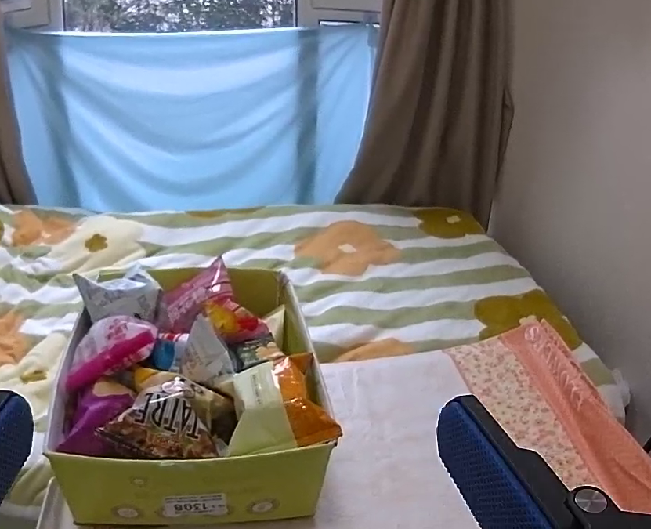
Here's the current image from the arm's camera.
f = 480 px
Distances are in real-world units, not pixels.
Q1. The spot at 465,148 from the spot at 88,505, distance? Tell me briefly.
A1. Roughly 5.4 feet in a straight line.

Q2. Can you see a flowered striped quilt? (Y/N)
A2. Y

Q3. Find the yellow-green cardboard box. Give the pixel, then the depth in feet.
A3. 195,490, 1.3 feet

